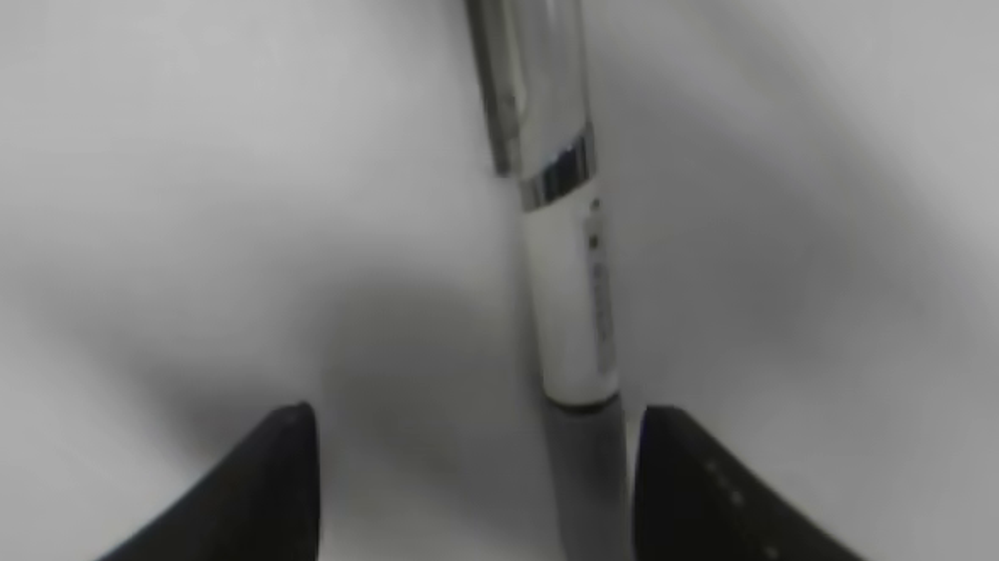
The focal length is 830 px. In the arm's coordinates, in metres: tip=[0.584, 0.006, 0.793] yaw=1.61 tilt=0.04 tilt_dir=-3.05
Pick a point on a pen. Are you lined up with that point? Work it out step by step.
Pen: pixel (568, 309)
Going straight down, the gripper lands at: (472, 418)
Gap right in the picture ≈ 0.013 m
Gap up in the picture ≈ 0.023 m
Picture right, in the arm's axes = (cos(yaw), sin(yaw)) = (cos(1.61), sin(1.61)) = (-0.039, 0.999)
Picture up, in the arm's axes = (-sin(yaw), cos(yaw)) = (-0.999, -0.039)
Move = gap right * picture right + gap up * picture up = 0.013 * (-0.039, 0.999) + 0.023 * (-0.999, -0.039) = (-0.023, 0.012) m
Target = tip + move = (0.584, 0.006) + (-0.023, 0.012) = (0.561, 0.018) m
Length of the move = sqrt((-0.023)^2 + 0.012^2) = 0.026 m
Lined up (within 0.02 m)? 0.026 >= 0.02, so no
